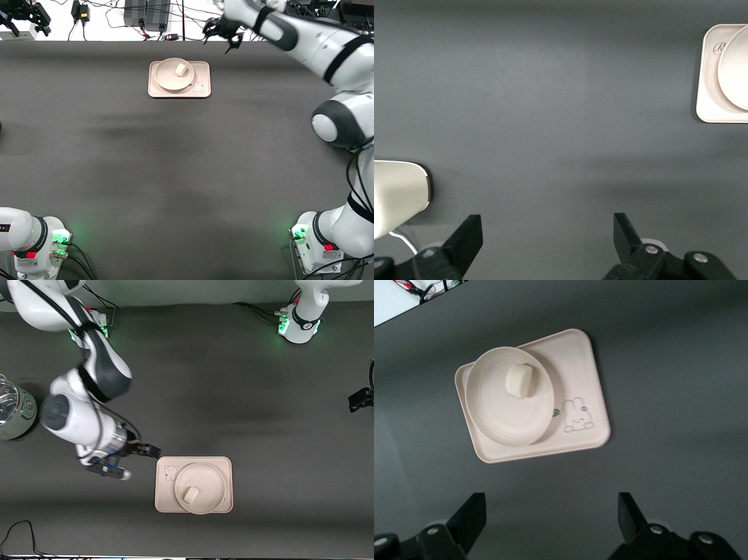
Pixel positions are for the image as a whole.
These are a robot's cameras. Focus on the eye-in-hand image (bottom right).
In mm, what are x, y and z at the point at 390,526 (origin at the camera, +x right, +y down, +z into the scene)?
(-499, 309, 651)

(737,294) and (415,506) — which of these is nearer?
(737,294)

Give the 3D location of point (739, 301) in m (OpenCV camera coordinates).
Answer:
(0.259, -0.175, 0.328)

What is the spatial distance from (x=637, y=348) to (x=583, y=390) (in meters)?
0.115

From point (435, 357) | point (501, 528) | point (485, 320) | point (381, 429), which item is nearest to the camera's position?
point (485, 320)

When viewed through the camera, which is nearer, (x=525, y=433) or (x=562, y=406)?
(x=562, y=406)

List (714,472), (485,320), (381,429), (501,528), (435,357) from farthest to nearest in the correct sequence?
1. (381,429)
2. (501,528)
3. (435,357)
4. (485,320)
5. (714,472)

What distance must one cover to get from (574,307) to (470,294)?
0.217 metres

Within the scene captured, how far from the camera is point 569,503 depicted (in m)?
0.469

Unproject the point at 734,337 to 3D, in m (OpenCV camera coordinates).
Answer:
(0.259, -0.127, 0.337)

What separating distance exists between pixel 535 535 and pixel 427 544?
46.1cm

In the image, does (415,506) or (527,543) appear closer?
(527,543)

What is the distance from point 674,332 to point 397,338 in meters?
0.582

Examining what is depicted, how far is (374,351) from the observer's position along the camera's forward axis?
0.543 m

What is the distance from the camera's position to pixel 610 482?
436 mm

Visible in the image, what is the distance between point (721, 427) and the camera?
0.364 meters

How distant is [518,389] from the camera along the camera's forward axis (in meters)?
0.400

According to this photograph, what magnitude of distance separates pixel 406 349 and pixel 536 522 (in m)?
0.494

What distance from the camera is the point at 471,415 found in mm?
480

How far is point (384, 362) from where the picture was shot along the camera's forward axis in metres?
0.540

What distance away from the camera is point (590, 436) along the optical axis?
0.426 metres

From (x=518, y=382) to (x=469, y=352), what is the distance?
0.514 feet

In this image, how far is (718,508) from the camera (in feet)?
1.278
